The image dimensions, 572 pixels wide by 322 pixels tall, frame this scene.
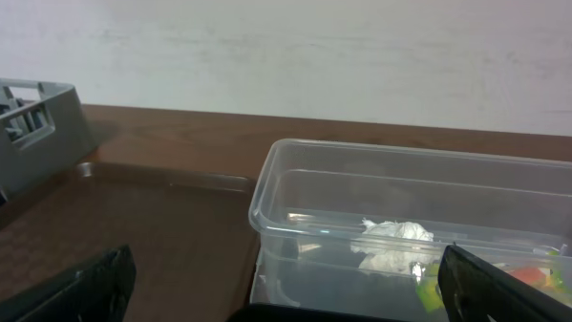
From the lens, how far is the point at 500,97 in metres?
0.560

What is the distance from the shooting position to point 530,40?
0.509 meters

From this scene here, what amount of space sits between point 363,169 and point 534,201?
173mm

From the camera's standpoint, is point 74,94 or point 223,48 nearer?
point 74,94

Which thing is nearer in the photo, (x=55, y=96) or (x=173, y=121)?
(x=55, y=96)

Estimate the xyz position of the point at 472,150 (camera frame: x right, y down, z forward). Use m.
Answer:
(0.311, -0.018, 0.517)

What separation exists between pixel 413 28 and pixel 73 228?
57.2 centimetres

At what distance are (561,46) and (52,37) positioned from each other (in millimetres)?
919

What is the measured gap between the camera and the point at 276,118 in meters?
0.613

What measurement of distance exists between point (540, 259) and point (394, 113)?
0.367m

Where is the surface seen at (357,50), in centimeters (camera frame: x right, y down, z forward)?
(12.7, -19.6, 54.7)

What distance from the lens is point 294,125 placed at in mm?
587

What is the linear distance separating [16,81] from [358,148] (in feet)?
1.764

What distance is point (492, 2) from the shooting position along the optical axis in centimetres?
48.8

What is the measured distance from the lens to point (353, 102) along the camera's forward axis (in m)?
0.594

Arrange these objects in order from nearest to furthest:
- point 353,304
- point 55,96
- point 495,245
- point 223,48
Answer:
1. point 353,304
2. point 495,245
3. point 55,96
4. point 223,48

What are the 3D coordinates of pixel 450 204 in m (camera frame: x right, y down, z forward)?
(0.176, 0.047, 0.332)

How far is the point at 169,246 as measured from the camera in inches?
12.64

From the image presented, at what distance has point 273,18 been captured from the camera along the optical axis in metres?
0.535

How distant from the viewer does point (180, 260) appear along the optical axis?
0.306 m

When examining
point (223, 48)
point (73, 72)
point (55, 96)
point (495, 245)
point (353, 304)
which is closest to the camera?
point (353, 304)

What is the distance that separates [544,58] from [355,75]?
0.313m
